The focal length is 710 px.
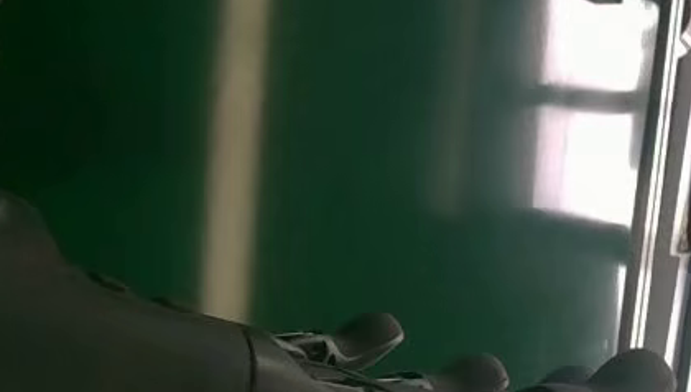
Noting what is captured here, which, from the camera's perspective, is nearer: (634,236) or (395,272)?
(395,272)

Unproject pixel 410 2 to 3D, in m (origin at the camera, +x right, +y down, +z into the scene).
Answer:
(0.036, -0.105, 0.386)

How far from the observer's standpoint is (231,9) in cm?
31.0

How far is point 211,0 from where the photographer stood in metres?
0.30

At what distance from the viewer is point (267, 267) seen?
1.152 ft

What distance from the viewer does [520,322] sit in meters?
0.55

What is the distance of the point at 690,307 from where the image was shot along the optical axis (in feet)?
9.04

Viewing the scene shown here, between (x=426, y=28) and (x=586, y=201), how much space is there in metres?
0.28

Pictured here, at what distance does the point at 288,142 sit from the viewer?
34.5 cm

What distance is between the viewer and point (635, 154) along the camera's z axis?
66.3 centimetres

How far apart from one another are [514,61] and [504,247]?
135 mm

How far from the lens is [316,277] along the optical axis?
37.5 cm

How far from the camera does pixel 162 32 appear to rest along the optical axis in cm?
29.1

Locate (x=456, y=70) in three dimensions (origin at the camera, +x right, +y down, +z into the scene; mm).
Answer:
(68, -77, 426)

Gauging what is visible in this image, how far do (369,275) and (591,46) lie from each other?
0.29 m

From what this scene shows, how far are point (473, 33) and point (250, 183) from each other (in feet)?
0.59

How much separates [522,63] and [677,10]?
0.32 meters

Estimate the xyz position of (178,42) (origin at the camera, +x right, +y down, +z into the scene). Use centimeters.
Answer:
(-6.4, -6.1, 29.7)

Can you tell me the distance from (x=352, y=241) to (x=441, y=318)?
111mm
